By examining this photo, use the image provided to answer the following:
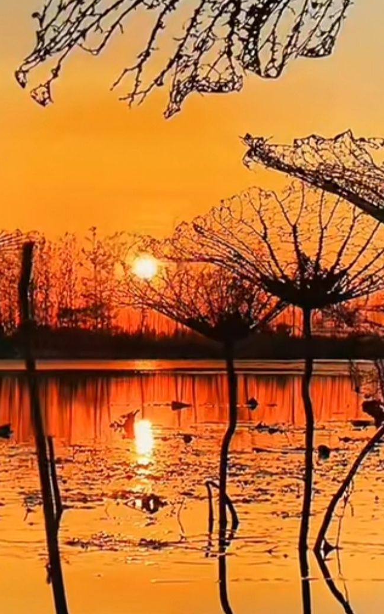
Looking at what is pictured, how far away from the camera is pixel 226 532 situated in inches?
618

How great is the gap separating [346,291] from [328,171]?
5.52m

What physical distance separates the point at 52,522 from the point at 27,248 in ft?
6.49

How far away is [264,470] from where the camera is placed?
2400 cm

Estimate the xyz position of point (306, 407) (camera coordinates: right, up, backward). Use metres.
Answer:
(1.30, -1.14, -14.44)

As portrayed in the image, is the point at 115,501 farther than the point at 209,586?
Yes

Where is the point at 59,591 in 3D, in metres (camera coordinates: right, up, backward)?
(-0.89, -1.91, -8.58)

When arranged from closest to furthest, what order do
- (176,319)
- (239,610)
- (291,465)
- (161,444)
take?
(239,610), (176,319), (291,465), (161,444)

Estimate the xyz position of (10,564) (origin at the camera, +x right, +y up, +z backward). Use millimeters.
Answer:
(-1900, -2691, -13376)

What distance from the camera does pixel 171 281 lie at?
57.8 ft

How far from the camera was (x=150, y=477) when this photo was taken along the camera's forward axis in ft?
74.5

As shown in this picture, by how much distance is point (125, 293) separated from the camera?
1821 centimetres

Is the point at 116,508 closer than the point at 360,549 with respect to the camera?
No

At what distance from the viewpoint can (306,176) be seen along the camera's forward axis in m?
8.94

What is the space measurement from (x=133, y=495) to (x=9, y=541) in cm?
491

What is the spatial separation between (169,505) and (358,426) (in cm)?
1829

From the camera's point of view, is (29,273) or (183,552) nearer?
(29,273)

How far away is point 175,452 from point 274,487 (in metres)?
6.90

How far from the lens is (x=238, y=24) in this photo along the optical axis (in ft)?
12.9

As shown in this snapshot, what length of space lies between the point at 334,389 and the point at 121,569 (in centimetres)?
4964

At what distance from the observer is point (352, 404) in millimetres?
49510

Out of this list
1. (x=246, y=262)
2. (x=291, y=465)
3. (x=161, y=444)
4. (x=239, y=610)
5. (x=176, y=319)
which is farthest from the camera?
(x=161, y=444)

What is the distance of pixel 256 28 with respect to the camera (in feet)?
12.9
